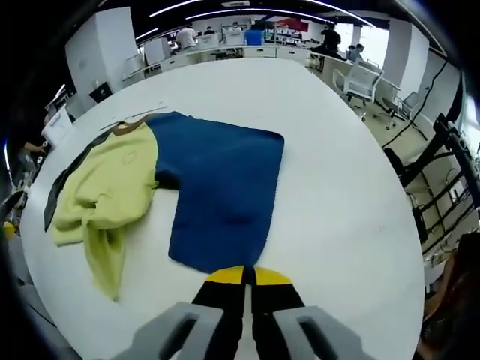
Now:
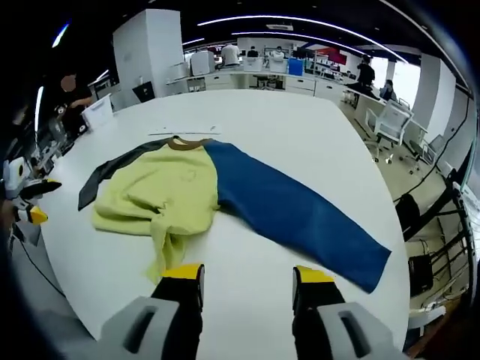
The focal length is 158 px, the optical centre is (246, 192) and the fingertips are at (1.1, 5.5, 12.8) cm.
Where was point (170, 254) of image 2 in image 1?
[108, 257]
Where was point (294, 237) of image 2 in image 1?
[254, 201]
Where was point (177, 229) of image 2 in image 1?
[103, 223]
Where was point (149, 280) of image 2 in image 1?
[99, 291]
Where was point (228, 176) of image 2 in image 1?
[170, 146]
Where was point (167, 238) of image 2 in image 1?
[103, 238]
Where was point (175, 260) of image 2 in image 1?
[115, 262]
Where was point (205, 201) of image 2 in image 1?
[141, 180]
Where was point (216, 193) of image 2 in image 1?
[154, 168]
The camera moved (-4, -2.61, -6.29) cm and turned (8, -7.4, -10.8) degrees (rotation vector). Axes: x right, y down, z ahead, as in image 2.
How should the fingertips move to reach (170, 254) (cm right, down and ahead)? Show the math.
Match in image 1: (108, 257)
Lens distortion: too large to triangulate
Depth ≈ 17.9 cm
Right of the camera ≈ -9.9 cm
Down from the camera ≈ 8.2 cm
Offset = (right, down, depth) - fingertips = (-9.9, 8.2, 17.9) - (1.1, 5.5, 12.8) = (-11.0, 2.7, 5.1) cm
Between the fingers? no
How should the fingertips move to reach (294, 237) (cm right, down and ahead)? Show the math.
Match in image 1: (254, 201)
Lens distortion: too large to triangulate
Depth ≈ 20.3 cm
Right of the camera ≈ 6.6 cm
Down from the camera ≈ 6.1 cm
Offset = (right, down, depth) - fingertips = (6.6, 6.1, 20.3) - (1.1, 5.5, 12.8) = (5.5, 0.6, 7.5) cm
Between the fingers? no
